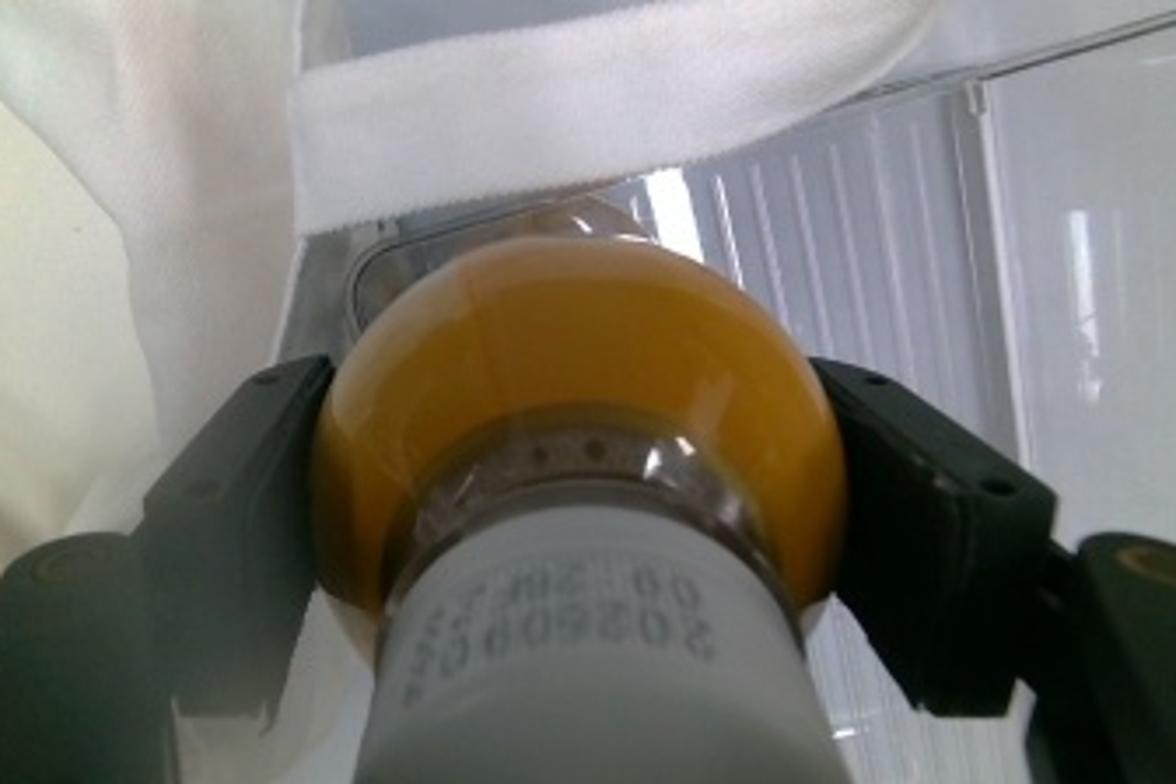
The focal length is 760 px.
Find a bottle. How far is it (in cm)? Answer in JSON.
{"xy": [575, 460], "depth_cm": 6.9}
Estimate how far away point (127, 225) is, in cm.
13.3
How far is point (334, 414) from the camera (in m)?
0.082
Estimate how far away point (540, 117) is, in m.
0.111
